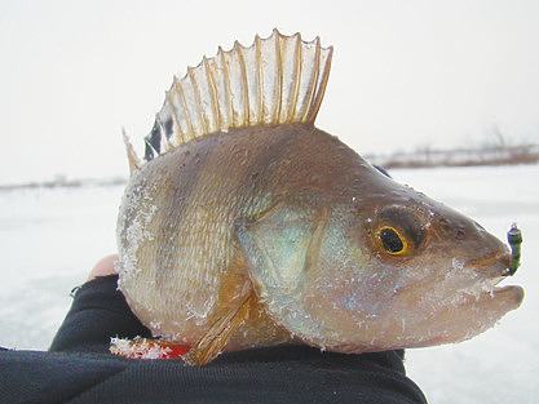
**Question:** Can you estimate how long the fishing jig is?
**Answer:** 1.4 centimeters.

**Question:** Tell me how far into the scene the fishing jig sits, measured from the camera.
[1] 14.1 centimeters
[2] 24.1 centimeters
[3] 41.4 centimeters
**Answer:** [1] 14.1 centimeters

